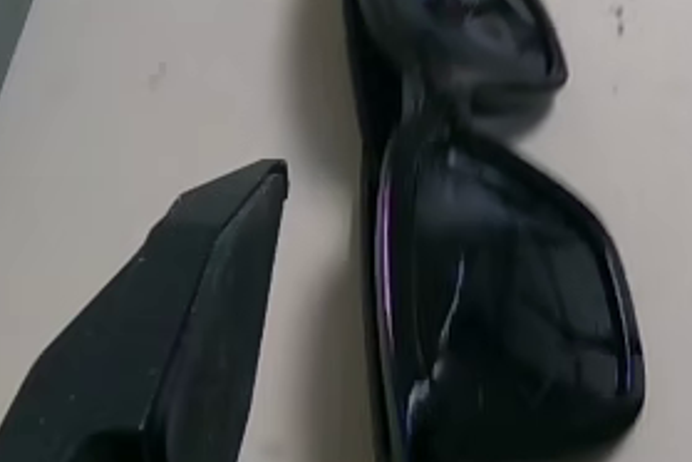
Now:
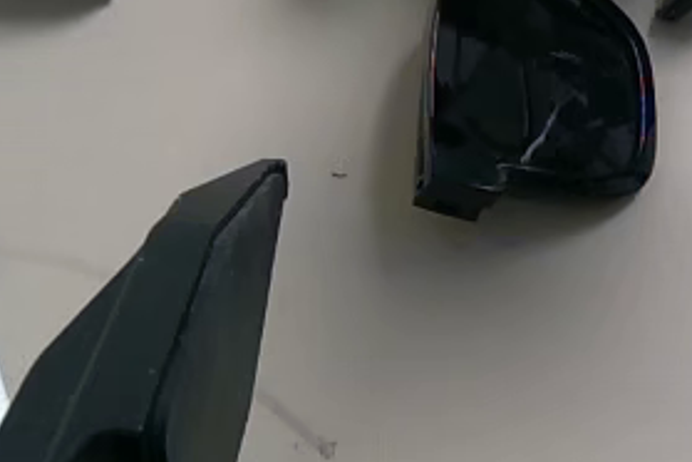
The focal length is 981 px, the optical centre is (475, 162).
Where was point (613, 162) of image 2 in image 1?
[600, 397]
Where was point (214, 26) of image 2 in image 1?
[89, 257]
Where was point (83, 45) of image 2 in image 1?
out of view
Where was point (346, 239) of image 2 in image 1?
out of view
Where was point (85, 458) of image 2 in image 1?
on the gripper
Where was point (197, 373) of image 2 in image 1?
on the gripper
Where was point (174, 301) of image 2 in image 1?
on the gripper
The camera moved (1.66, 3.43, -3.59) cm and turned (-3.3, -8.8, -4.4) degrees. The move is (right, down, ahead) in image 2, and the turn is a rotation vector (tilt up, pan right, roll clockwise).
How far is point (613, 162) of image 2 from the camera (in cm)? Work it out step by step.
In image 1: (600, 397)
Lens distortion: small
Without the rotation = (600, 397) rotated by (3.3, 8.8, 4.4) degrees = (738, 359)
Shift in y = 359 - 162 = 197 px
Pixels from centre = 359 - 162 = 197 px
Depth = (focal length × move down - pixels from centre × move ahead) / shift = (981 × 3.43 - 197 × (-3.59)) / 197 = (3364.83 - (-707.23)) / 197 = 4072.06 / 197 = 20.7 cm
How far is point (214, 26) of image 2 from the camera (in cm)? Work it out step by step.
In image 1: (89, 257)
Lens distortion: small
Without the rotation = (89, 257) rotated by (3.3, 8.8, 4.4) degrees = (251, 174)
Shift in y = 174 - 26 = 148 px
Pixels from centre = 174 - 162 = 12 px
Depth = (focal length × move down - pixels from centre × move ahead) / shift = (981 × 3.43 - 12 × (-3.59)) / 148 = (3364.83 - (-43.08)) / 148 = 3407.91 / 148 = 23.0 cm
